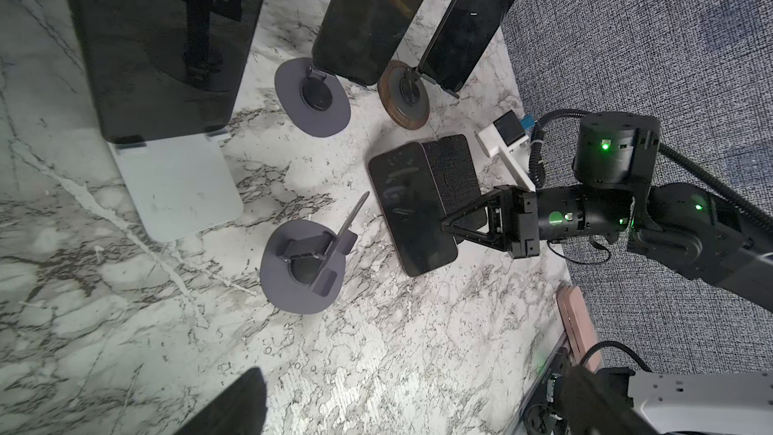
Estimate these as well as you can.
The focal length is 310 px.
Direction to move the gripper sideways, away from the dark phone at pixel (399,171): right.
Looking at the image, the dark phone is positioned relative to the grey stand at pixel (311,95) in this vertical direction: down.
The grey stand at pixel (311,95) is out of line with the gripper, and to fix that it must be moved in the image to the right.
